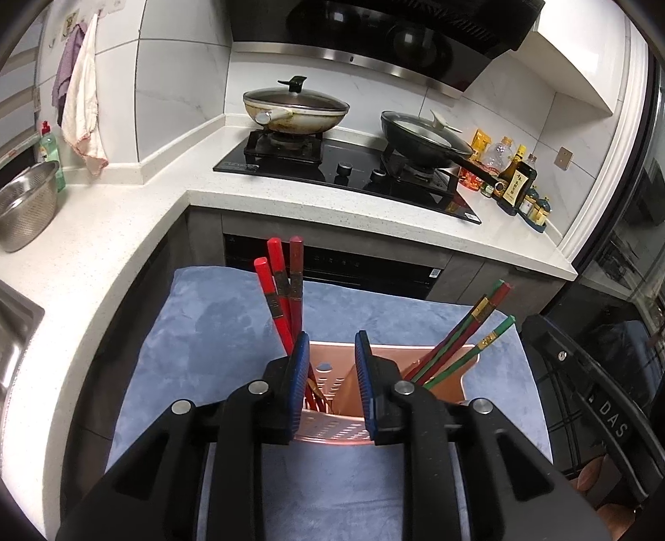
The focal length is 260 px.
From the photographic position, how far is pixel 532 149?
2.968 feet

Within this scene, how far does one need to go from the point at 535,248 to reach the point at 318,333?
803 mm

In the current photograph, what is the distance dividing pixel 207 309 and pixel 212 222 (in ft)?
0.936

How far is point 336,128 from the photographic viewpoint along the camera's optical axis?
0.919 m

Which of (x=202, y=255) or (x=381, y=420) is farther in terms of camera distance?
(x=202, y=255)

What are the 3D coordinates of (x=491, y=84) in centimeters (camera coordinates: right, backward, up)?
(67.8, -73.0, 78.9)

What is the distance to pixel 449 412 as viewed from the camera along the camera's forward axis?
0.218ft

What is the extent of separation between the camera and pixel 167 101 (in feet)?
1.507

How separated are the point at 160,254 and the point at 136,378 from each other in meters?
0.261

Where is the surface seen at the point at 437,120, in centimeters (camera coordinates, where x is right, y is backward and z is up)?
(31.3, -63.9, 44.6)

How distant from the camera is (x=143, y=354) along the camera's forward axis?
279 millimetres

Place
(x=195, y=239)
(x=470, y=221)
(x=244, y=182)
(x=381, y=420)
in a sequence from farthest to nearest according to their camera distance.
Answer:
(x=470, y=221), (x=195, y=239), (x=244, y=182), (x=381, y=420)

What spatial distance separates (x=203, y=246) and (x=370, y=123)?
0.780 meters

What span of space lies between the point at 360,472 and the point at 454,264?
58.2 cm

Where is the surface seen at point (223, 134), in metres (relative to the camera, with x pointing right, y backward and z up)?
(-0.392, -0.784, 0.487)

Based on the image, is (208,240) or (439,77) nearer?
(208,240)

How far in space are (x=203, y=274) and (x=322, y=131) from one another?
51.6cm

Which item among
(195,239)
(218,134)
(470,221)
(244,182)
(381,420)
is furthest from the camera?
(218,134)

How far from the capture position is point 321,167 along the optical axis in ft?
2.229

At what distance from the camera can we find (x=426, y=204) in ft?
2.148

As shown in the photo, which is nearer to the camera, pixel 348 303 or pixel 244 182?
pixel 348 303

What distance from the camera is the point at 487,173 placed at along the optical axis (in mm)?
497

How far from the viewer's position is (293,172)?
0.616 metres
